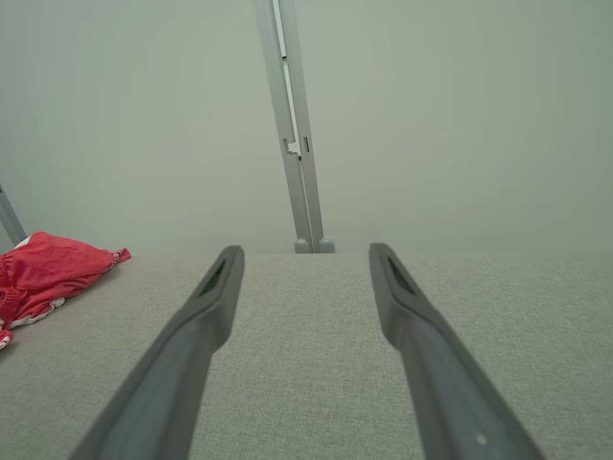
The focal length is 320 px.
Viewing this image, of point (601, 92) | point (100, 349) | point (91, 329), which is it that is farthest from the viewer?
point (601, 92)

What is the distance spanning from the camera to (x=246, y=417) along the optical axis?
0.25 m

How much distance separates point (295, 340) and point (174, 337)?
0.25 m

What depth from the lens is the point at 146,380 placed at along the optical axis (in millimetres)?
62

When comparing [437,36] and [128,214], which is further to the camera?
[128,214]

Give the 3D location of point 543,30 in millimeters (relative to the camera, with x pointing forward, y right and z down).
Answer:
(567, 433, -363)

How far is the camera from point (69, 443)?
0.24 meters

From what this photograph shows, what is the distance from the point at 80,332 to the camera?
376mm

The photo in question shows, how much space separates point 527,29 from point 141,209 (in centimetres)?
101.6

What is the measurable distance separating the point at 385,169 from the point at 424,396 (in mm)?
701

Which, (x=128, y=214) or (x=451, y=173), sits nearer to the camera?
(x=451, y=173)

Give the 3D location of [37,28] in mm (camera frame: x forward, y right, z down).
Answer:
(766, -705, -531)

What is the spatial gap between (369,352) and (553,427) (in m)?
0.14

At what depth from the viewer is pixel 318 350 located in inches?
11.71

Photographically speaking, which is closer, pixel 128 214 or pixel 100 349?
pixel 100 349

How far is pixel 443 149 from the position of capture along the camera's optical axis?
0.69 m

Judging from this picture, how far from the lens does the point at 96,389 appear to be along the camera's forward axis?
29.1 centimetres

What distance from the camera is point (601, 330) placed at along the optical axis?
280 millimetres

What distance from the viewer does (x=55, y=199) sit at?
98.2cm

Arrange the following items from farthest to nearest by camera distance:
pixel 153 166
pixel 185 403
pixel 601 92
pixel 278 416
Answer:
pixel 153 166
pixel 601 92
pixel 278 416
pixel 185 403

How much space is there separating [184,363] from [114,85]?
94.9 centimetres

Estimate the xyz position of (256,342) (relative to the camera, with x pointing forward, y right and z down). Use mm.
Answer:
(317, -50, 114)

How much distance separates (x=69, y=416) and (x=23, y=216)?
44.42 inches
